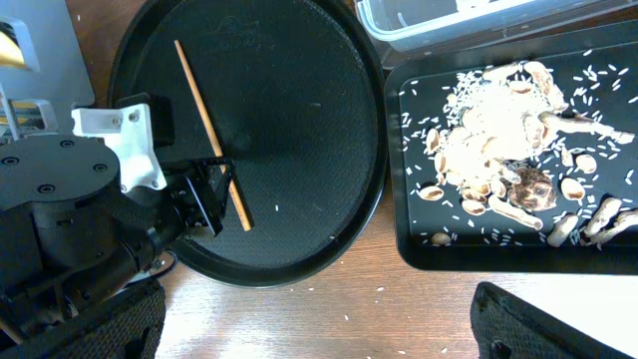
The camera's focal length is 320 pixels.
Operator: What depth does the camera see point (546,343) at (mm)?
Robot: 64 millimeters
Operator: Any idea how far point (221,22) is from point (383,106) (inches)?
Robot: 8.2 inches
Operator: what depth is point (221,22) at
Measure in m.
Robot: 0.363 meters
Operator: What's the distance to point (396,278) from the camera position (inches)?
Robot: 13.7 inches
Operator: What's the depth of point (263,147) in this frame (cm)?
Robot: 37.0 centimeters
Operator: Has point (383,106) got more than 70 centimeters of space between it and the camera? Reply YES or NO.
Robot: NO
